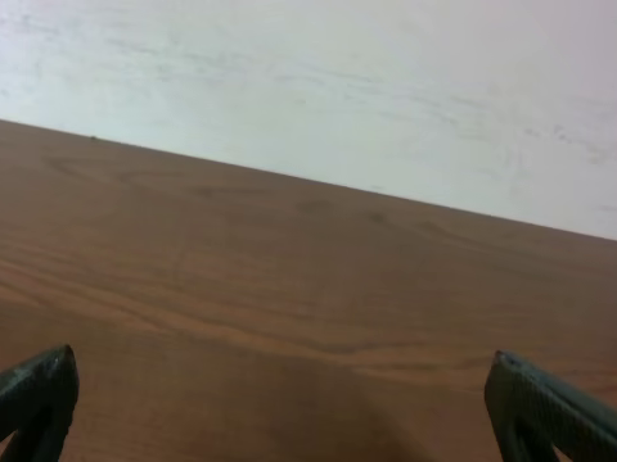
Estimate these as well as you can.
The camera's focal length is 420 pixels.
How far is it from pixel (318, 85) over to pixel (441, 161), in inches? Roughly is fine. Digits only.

8

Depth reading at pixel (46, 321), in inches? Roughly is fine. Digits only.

12

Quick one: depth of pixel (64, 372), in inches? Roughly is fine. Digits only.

3

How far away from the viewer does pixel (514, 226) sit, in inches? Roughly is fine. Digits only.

24

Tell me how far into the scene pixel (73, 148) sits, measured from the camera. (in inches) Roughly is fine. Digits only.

22

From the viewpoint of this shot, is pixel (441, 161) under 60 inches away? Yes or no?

Yes.

